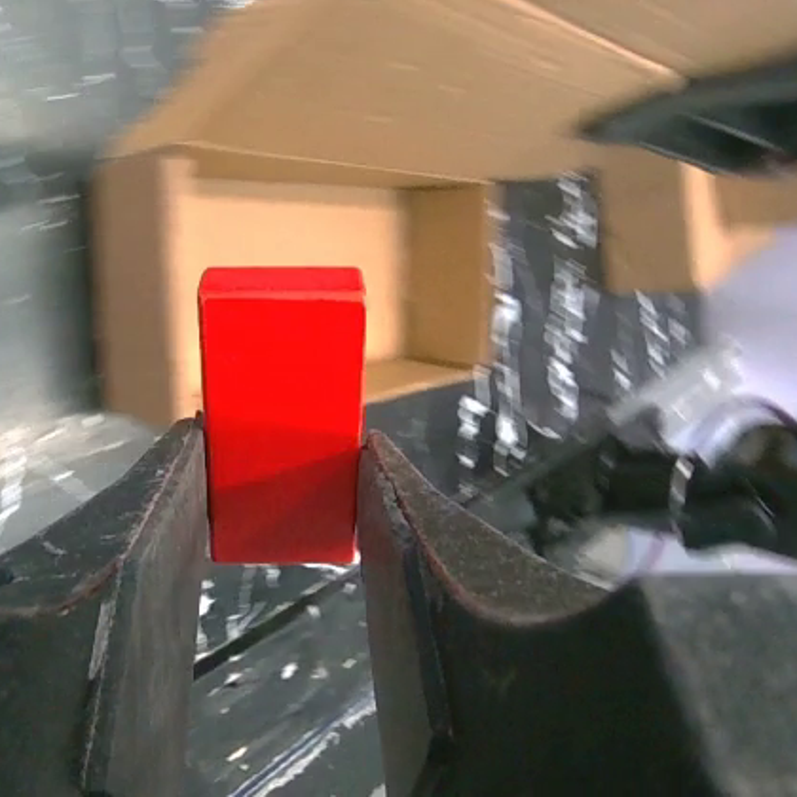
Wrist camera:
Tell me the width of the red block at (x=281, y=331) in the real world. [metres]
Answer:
0.027
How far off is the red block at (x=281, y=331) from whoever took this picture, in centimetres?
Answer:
12.4
